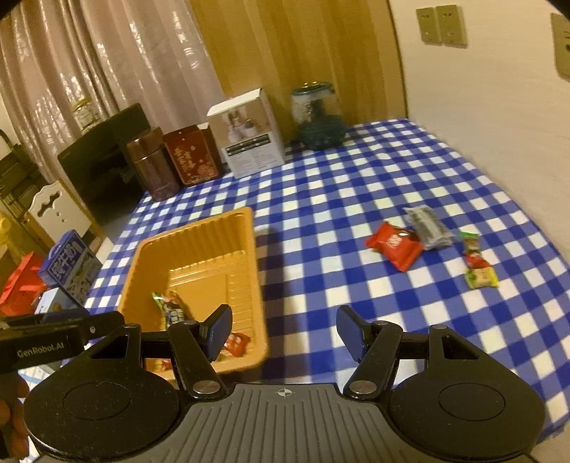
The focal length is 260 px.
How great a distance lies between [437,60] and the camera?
40.5cm

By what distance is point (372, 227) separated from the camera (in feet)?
1.285

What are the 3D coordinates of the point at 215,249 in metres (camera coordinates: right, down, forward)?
(-0.115, 0.003, 0.442)

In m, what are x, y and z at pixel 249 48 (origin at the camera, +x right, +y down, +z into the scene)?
(-0.087, -0.508, 0.541)

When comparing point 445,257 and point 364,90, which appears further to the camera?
point 364,90

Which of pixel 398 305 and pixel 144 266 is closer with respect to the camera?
pixel 398 305

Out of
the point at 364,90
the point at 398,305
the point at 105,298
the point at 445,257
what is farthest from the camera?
the point at 364,90

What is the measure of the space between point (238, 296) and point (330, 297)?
13.2 cm

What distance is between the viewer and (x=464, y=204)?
366mm

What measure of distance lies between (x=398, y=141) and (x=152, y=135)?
625 millimetres

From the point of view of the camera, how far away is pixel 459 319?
24.3cm

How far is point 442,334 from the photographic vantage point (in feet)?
0.247

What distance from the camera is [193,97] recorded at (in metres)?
1.347

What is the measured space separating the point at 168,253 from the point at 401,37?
0.772 m

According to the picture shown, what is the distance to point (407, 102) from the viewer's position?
64.4 centimetres

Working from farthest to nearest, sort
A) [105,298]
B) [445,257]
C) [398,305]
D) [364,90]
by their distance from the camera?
[364,90] > [105,298] > [445,257] > [398,305]

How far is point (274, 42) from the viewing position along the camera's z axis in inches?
21.06

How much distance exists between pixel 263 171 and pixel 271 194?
0.403ft

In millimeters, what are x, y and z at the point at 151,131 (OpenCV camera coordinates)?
(-346, -303, 592)

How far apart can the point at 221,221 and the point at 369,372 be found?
0.389 m

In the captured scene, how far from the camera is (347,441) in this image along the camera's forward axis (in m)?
0.040

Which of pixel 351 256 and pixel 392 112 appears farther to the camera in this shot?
pixel 392 112

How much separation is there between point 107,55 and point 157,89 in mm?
451
